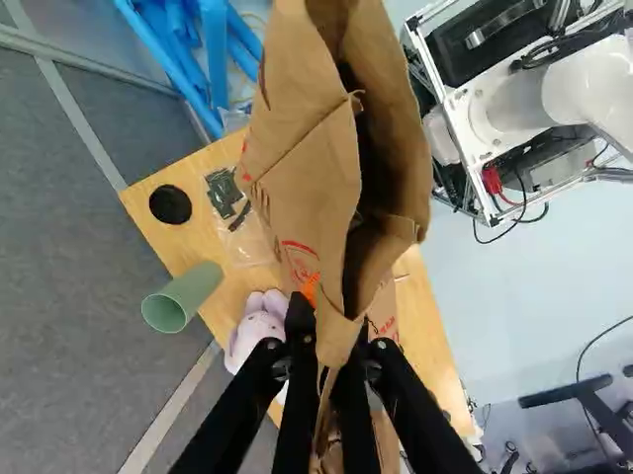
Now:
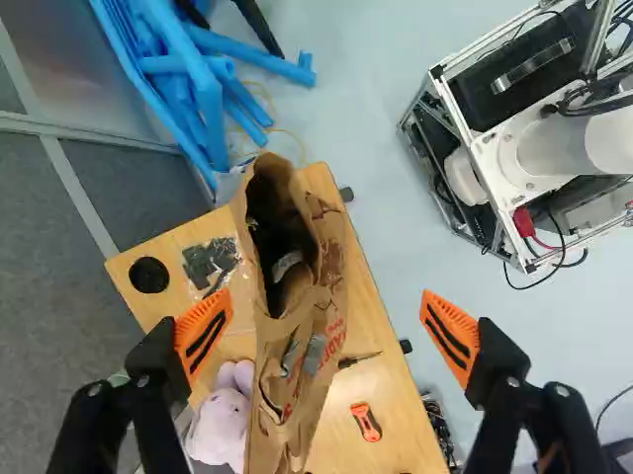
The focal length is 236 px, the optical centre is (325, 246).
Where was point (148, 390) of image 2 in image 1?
on the gripper
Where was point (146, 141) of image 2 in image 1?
[139, 76]
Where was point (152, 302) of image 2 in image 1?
[176, 235]
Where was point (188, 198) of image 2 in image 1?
[187, 143]
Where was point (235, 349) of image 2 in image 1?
[261, 280]
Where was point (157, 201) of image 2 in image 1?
[159, 142]
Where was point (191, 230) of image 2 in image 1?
[214, 153]
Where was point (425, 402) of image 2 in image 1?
hidden
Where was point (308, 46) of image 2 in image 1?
out of view
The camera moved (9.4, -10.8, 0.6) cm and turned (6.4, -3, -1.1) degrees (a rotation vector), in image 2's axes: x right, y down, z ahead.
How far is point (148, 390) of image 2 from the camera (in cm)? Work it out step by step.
Match in image 1: it moves with the camera, so can't triangulate
Estimated depth: about 10.0 cm
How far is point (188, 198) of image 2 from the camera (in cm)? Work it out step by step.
Match in image 1: (187, 143)
Lens distortion: small
Without the rotation = (187, 143) rotated by (-6.4, 3, 1.1) degrees = (210, 173)
Shift in y = 173 - 198 = -25 px
Pixels from centre = 173 - 246 = -73 px
Depth = (focal length * move down - pixels from centre * move ahead) / shift = (236 * (-10.8) - (-73) * 0.6) / (-25) = (-2548.8 - (-43.8)) / (-25) = -2505 / (-25) = 100.2 cm
